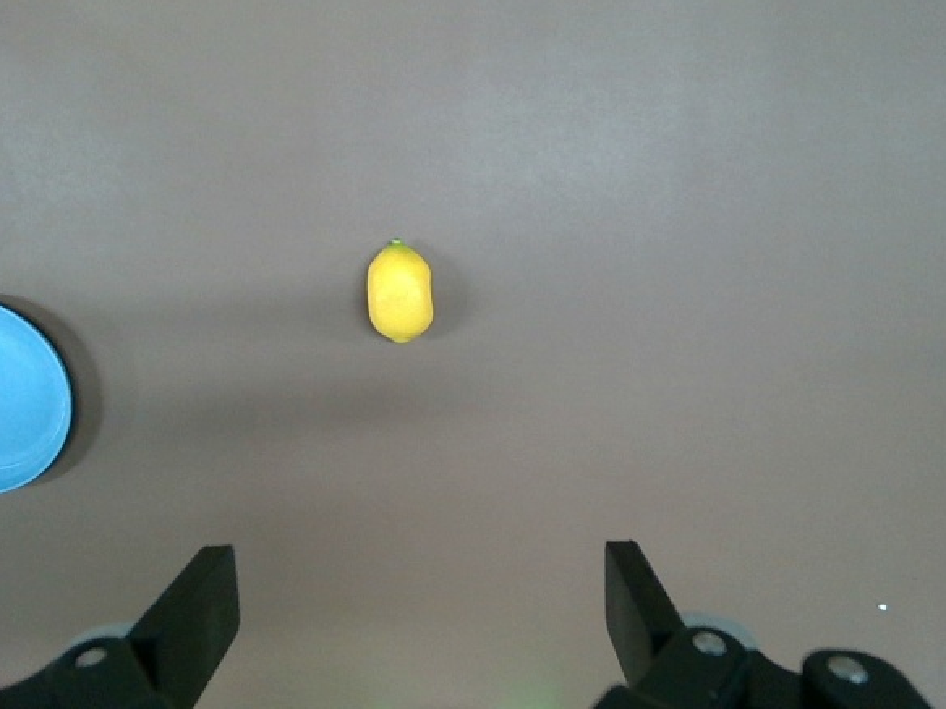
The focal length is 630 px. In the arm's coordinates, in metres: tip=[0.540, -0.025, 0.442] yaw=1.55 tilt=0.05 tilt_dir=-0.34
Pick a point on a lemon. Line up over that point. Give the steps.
Lemon: at (400, 272)
Going straight down, the gripper lands at: (456, 307)
Gap right in the image ≈ -0.047 m
Gap up in the image ≈ 0.039 m
Image right, in the arm's axes = (cos(yaw), sin(yaw)) = (cos(1.55), sin(1.55)) = (0.021, 1.000)
Image up, in the arm's axes = (-sin(yaw), cos(yaw)) = (-1.000, 0.021)
Move = gap right × image right + gap up × image up = -0.047 × (0.021, 1.000) + 0.039 × (-1.000, 0.021) = (-0.040, -0.046) m
Target = tip + move = (0.540, -0.025) + (-0.040, -0.046) = (0.500, -0.071) m
Length of the move = √((-0.040)² + (-0.046)²) = 0.061 m
Lined up before moving (within 0.02 m)? 0.061 ≥ 0.02, so no
